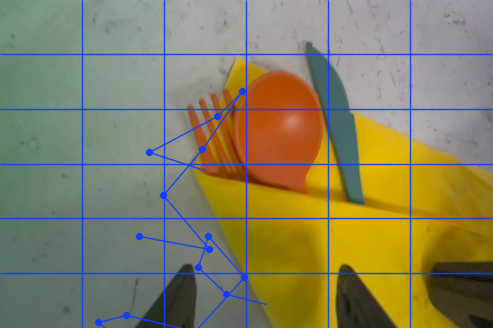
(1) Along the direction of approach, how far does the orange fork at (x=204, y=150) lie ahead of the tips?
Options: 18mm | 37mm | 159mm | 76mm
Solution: 37mm
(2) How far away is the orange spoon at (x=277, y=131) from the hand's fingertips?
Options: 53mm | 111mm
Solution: 53mm
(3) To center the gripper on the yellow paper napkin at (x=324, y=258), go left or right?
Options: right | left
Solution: right
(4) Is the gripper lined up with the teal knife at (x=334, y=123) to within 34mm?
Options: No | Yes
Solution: No
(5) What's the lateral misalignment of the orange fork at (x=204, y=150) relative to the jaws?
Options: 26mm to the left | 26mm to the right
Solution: 26mm to the left
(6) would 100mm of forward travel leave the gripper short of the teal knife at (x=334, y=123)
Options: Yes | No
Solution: No
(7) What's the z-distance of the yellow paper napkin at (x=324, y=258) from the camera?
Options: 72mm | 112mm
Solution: 112mm
